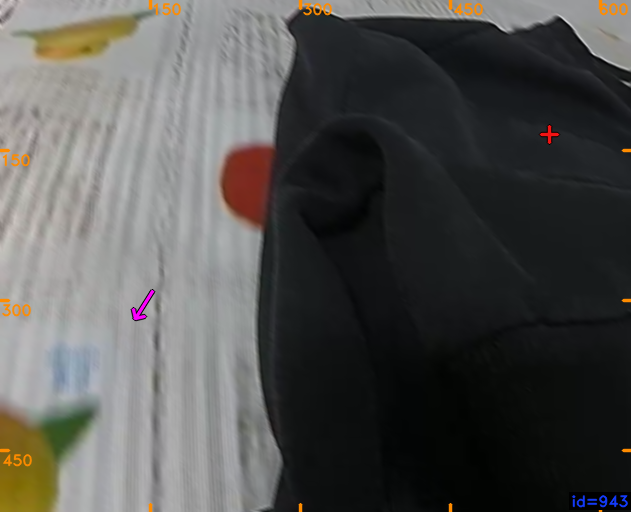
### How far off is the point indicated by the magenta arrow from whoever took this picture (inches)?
6.8 in

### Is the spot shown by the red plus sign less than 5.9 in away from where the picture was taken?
Nope

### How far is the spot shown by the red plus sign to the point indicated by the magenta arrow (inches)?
8.9 in

